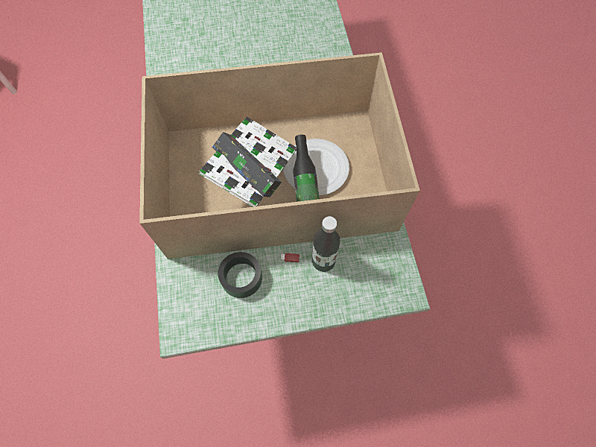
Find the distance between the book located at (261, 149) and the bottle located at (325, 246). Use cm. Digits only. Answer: 32
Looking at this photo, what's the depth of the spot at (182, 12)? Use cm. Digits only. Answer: 149
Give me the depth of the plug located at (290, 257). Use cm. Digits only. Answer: 113
